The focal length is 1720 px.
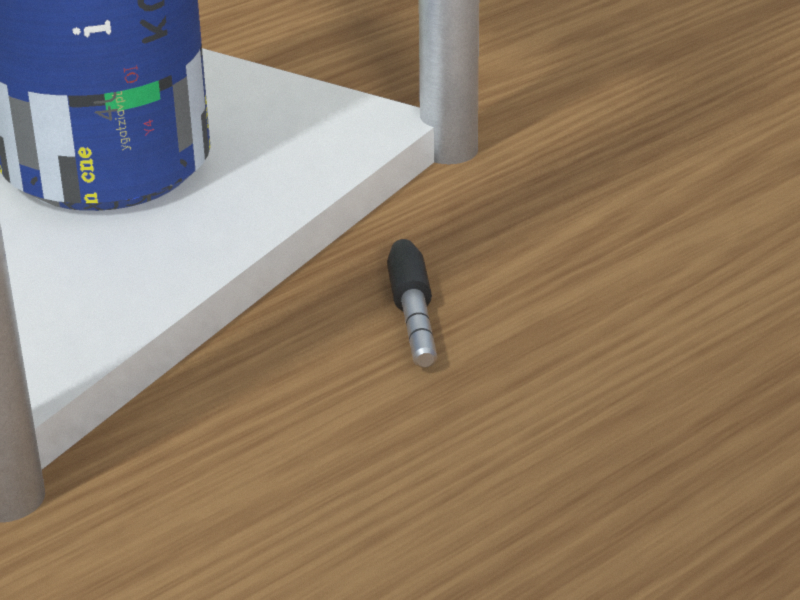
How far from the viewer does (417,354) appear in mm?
442

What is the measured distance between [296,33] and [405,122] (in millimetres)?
105

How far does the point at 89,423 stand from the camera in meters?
0.427

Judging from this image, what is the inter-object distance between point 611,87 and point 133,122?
18.3 centimetres

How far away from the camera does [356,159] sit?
20.45 inches

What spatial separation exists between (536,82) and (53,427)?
242 mm

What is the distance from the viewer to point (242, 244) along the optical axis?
479mm

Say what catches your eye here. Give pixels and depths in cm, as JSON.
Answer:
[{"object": "plug", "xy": [413, 298], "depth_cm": 46.2}]

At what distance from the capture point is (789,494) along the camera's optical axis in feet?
1.325

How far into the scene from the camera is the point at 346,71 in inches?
23.60

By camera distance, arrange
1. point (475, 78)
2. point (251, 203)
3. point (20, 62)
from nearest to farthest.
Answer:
point (20, 62) < point (251, 203) < point (475, 78)

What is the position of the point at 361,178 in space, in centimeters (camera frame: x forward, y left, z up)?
(51.0, 1.1, 3.6)

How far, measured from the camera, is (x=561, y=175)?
0.534 meters

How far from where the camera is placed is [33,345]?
1.440 ft

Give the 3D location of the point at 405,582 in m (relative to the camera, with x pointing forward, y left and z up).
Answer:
(0.381, -0.001, -0.063)

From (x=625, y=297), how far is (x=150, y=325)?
131 millimetres

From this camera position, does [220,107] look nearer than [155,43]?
No

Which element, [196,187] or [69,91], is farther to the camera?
[196,187]
